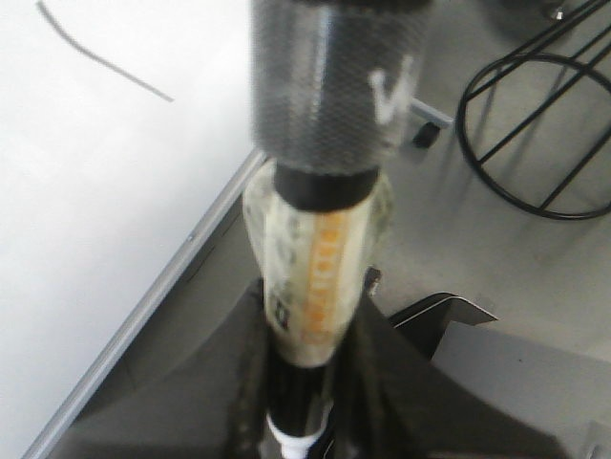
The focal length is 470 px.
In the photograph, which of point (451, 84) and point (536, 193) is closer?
point (536, 193)

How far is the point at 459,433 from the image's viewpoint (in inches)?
2.38

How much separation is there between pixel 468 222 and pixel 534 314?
249 mm

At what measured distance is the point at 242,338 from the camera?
87mm

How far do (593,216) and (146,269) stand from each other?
1.137m

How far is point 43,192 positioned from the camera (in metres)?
0.295

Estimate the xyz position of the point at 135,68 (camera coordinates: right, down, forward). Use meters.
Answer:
(-0.114, -0.093, 0.313)

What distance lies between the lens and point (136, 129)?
0.329m

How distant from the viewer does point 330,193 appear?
0.068 meters

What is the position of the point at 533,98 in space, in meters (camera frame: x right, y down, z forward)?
(0.605, -0.291, 1.259)

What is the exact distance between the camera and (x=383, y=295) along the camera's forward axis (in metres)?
1.069

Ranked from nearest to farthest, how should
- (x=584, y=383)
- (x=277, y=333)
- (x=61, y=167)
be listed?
(x=277, y=333), (x=61, y=167), (x=584, y=383)

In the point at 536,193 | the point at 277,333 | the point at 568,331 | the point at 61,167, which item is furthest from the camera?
the point at 536,193

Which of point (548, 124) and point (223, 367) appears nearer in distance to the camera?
point (223, 367)

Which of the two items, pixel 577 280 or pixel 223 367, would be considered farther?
pixel 577 280

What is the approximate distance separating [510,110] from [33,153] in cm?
121.1

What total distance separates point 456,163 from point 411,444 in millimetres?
1201

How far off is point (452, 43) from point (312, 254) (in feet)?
4.542

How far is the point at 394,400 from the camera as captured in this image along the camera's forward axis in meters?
0.069

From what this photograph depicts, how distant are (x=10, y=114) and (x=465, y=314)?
855 mm

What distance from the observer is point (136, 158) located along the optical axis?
33.6 centimetres

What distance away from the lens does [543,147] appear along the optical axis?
1214 millimetres

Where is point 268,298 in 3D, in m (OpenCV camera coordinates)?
(-0.008, 0.018, 0.094)
